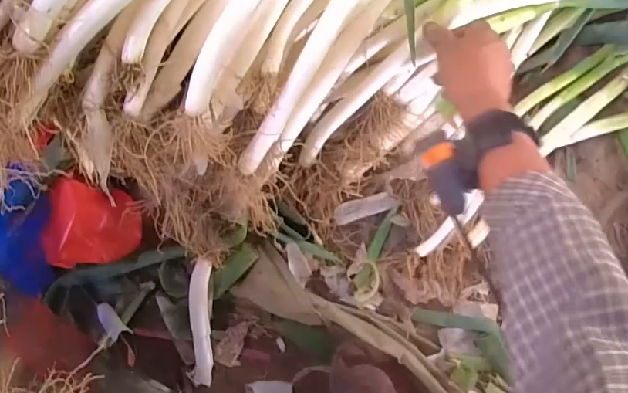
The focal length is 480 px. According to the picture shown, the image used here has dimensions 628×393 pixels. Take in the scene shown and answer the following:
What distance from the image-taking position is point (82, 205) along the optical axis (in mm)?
477

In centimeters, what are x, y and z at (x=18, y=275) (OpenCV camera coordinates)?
(-34.0, 8.0, 45.6)

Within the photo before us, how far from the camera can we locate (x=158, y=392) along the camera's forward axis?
38.9 centimetres

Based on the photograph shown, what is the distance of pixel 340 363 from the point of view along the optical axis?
54.7 centimetres

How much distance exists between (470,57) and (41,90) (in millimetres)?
364

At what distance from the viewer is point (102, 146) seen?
351 millimetres

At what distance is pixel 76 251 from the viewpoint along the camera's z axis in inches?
18.23

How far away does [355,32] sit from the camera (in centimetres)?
44.9

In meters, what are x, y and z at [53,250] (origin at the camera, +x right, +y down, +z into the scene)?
(-0.285, 0.051, 0.453)

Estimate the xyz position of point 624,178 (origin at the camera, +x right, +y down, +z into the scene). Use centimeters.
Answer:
(43.8, -3.1, 57.2)

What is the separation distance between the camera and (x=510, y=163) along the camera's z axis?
1.111ft

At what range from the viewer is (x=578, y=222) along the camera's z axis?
0.274 metres

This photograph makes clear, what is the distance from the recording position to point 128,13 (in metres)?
0.317
